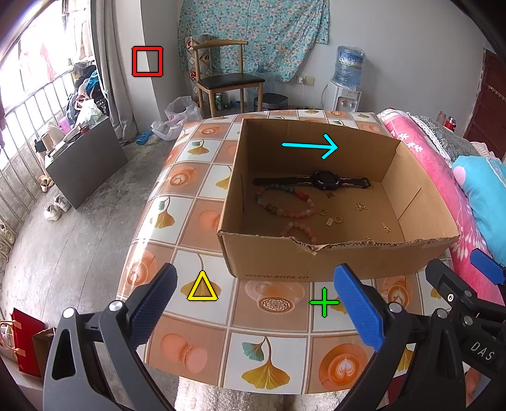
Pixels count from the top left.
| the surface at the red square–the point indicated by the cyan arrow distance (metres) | 1.500 |
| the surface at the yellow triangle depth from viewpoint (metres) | 0.238 |
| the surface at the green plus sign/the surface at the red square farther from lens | surface at the red square |
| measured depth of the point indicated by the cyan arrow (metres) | 0.315 |
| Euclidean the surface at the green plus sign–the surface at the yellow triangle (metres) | 0.160 |
